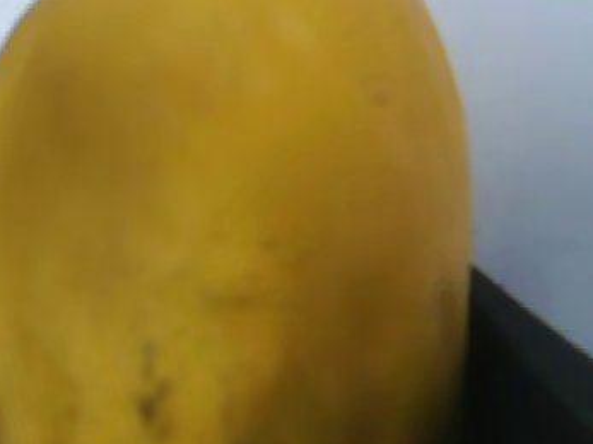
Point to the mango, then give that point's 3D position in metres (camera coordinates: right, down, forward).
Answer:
(199, 243), at (-0.008, 0.002, 0.069)

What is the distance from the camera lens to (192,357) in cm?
6.9

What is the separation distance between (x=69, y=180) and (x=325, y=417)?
3.0 cm

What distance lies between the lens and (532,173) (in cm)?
11.7

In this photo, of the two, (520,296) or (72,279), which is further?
(520,296)

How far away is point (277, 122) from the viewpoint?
0.241 ft

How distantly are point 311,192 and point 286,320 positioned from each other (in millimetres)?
11

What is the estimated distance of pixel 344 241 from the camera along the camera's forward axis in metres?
0.076

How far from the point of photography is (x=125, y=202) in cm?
7.0

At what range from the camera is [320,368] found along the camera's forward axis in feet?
0.243

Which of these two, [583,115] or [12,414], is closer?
[12,414]

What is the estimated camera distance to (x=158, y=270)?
0.069 m

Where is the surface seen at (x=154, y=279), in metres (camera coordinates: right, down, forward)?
(-0.012, 0.005, 0.069)

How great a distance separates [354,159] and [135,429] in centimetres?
3.0

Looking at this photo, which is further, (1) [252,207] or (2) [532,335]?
(2) [532,335]

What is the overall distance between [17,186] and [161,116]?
1.5 centimetres

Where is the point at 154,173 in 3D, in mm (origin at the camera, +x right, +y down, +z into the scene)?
(-12, -4, 70)

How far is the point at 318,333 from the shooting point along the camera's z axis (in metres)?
0.074
